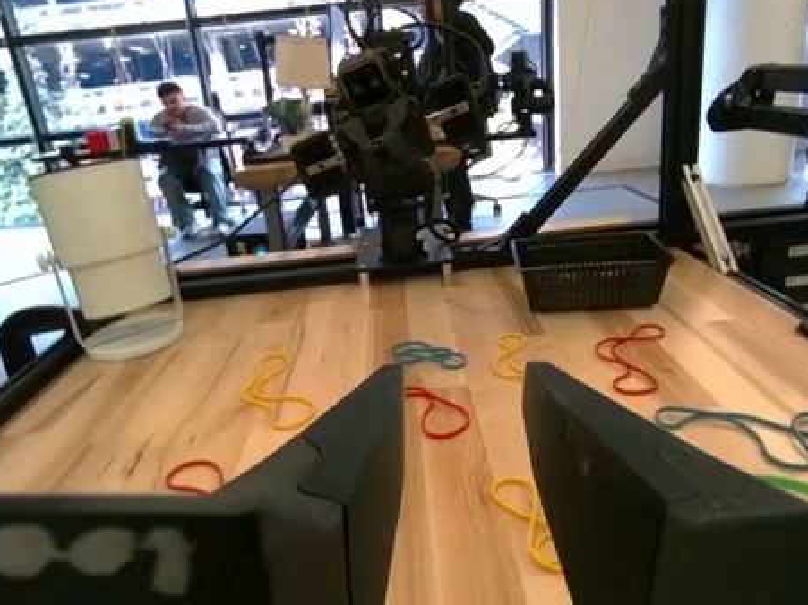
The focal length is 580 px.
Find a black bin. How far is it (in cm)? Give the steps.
Position in the image: (588, 272)
Edges: (521, 275), (666, 268)
Span in pixels = √((666 − 521)² + (275 − 268)²) = 145 px
True span ≈ 14.2 cm
Depth = focal length × true span ÷ span in pixels = 580 × 14.2 ÷ 145 = 56.8 cm
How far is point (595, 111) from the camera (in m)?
3.853
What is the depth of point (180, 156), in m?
3.591
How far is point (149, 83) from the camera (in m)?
3.904
